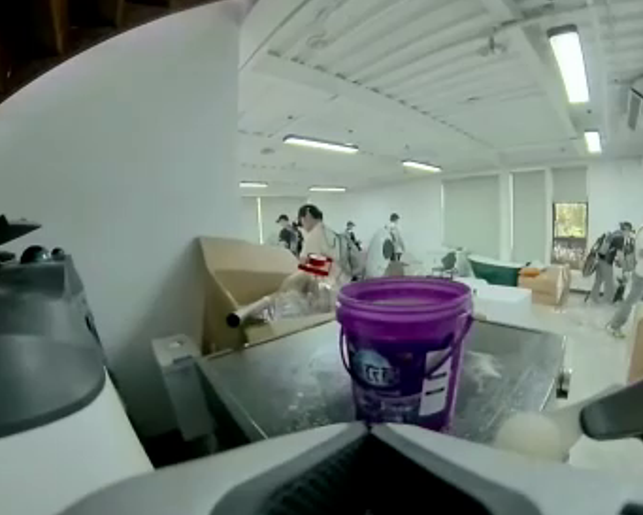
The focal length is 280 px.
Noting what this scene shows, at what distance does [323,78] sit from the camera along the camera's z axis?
97.25 inches

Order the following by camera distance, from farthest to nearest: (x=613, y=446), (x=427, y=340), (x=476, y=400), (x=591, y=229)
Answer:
(x=591, y=229), (x=613, y=446), (x=476, y=400), (x=427, y=340)

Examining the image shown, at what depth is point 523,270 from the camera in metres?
4.104

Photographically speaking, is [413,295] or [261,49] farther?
[261,49]

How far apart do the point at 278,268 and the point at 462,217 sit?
4769mm

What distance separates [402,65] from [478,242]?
3.854m

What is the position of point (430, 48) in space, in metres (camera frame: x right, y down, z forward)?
(0.831, -1.754, 1.967)

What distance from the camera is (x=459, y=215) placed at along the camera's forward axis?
16.966 ft

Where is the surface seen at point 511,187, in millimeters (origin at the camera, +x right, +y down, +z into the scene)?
(3520, -1395, 4570)

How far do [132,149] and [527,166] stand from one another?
5.699 meters

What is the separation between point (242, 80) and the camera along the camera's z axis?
7.871 feet

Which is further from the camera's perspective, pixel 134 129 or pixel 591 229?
pixel 591 229

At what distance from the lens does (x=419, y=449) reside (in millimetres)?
69

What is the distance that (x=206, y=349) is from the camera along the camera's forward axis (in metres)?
1.207

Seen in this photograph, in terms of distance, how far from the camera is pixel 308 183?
17.874ft

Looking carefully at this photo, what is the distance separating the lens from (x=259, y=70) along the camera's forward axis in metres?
2.091

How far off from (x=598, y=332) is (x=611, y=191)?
2787mm

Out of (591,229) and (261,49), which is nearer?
(261,49)

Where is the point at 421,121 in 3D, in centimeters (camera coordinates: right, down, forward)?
(126.9, -183.2, 345.4)

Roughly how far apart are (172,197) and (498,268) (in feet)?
16.861

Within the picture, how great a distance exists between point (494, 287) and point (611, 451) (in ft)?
7.410

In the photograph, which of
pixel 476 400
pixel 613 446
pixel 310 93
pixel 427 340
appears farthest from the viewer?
pixel 310 93

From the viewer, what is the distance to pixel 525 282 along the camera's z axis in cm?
396.7
